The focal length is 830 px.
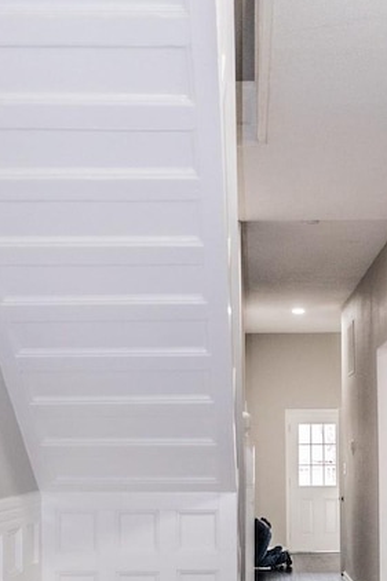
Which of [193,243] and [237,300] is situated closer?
[193,243]

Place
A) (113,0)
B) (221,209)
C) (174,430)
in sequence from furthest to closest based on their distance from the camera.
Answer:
(174,430)
(221,209)
(113,0)

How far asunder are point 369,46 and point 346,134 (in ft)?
2.69

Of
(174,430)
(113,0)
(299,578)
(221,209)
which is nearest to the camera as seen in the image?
(113,0)

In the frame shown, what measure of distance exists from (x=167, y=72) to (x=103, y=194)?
402 mm

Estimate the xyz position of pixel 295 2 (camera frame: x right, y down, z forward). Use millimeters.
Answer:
(332, -908, 2835)

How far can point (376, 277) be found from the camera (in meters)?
6.59

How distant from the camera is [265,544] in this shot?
29.7ft

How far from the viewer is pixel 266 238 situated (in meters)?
6.08

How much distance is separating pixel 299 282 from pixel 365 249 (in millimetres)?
1319

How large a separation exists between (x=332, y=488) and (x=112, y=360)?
8.48 meters

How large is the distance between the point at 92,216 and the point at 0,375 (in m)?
0.75

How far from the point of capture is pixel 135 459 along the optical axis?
3.15 m

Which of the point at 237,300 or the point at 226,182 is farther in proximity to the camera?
the point at 237,300

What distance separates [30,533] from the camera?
10.3 feet

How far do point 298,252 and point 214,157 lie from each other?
14.2 ft

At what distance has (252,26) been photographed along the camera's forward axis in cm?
356

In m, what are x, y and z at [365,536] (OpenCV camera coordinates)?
(1.51, 2.14, 6.93)

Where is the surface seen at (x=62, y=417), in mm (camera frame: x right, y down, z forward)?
(-473, 463, 2978)

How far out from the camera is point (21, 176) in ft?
7.56

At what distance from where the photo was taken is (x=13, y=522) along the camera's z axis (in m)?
2.90

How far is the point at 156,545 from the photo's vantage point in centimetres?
325

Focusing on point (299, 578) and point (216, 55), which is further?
point (299, 578)
